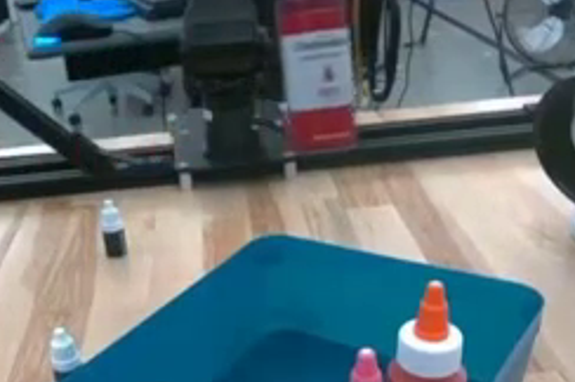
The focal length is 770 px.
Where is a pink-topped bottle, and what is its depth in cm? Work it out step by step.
Pixel: (312, 8)
Endpoints: (279, 24), (347, 18)
Apparent size = sqrt((347 - 279)**2 + (24 - 18)**2) = 68 px
True size ~ 3.3 cm
Depth = focal length * true size / apparent size = 770 * 3.3 / 68 = 37.4 cm
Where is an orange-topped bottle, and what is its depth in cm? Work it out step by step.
Pixel: (425, 373)
Endpoints: (397, 352), (463, 352)
Apparent size = 463 - 397 = 66 px
True size ~ 2.7 cm
Depth = focal length * true size / apparent size = 770 * 2.7 / 66 = 31.5 cm
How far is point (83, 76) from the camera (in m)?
1.232
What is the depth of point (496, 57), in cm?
375.5
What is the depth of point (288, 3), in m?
0.369
